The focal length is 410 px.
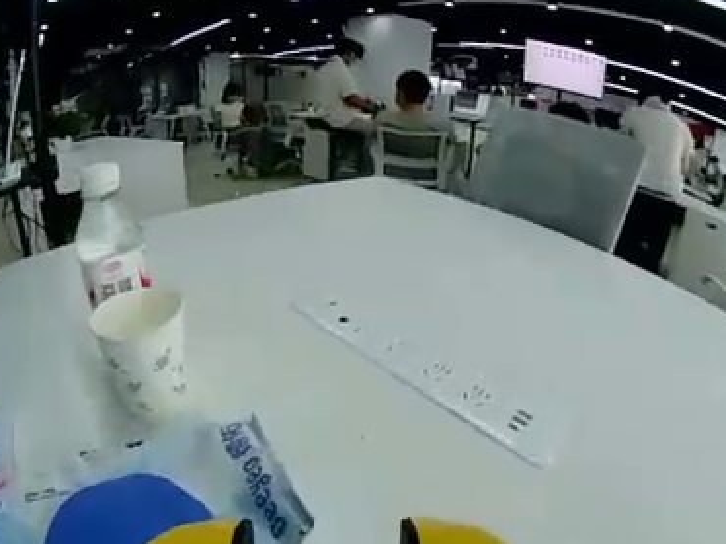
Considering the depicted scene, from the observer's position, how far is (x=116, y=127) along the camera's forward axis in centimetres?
469.4

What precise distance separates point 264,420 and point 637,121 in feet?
8.516

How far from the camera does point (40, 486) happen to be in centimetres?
17.9

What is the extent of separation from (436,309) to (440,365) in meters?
0.106

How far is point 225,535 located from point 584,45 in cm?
617.8

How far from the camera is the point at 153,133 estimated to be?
481.5 centimetres

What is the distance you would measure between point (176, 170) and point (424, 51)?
4.291 meters

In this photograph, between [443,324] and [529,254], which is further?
[529,254]

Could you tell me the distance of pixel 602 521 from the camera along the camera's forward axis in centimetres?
21.0

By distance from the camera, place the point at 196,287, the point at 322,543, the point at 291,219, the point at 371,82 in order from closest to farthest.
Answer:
the point at 322,543 → the point at 196,287 → the point at 291,219 → the point at 371,82

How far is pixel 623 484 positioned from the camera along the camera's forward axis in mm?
239

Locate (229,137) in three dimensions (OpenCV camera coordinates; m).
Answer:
(-1.510, -1.628, 4.518)

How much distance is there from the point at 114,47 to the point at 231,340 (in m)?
6.231

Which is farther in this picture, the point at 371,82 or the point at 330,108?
the point at 371,82

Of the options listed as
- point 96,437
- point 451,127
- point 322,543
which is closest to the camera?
point 322,543

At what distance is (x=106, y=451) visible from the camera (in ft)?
0.704

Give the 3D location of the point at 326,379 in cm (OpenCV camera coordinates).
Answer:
(-2.9, 8.9, 33.4)

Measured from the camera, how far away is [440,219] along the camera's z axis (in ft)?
2.603

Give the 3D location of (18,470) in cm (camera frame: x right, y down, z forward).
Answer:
(-24.9, 13.5, 19.6)

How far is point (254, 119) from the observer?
458.3cm

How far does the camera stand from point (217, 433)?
242mm

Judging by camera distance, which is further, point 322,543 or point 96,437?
point 96,437

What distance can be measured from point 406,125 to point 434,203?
6.243 ft
